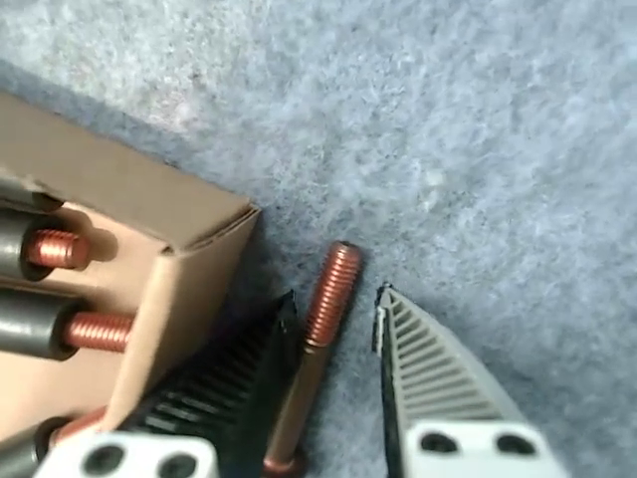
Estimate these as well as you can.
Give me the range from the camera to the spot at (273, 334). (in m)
0.109 m
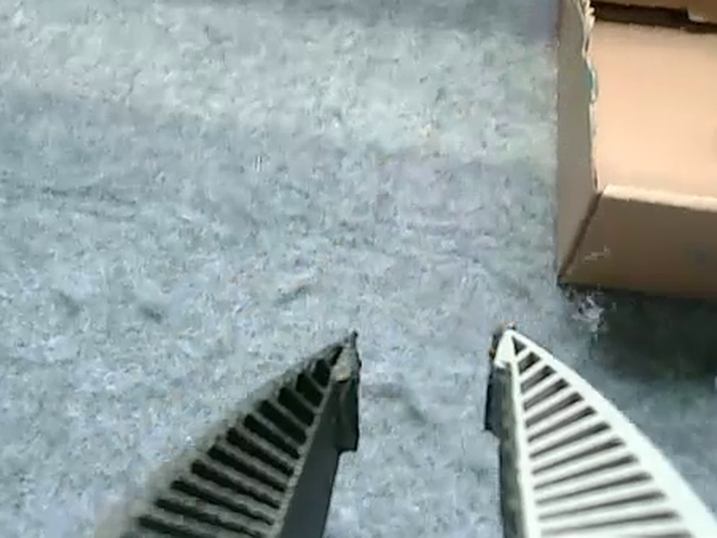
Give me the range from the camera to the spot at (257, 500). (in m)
0.094 m
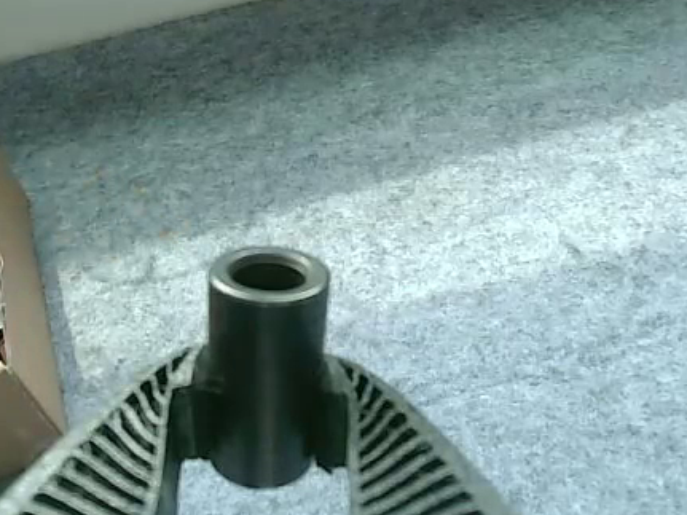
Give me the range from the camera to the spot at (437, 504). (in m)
0.093 m
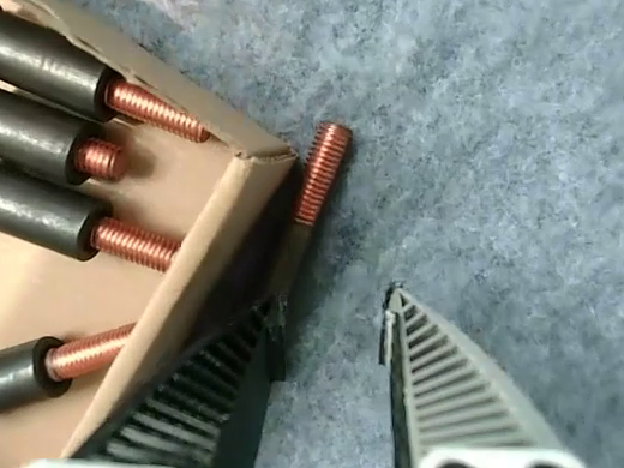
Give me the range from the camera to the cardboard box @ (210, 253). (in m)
0.108 m
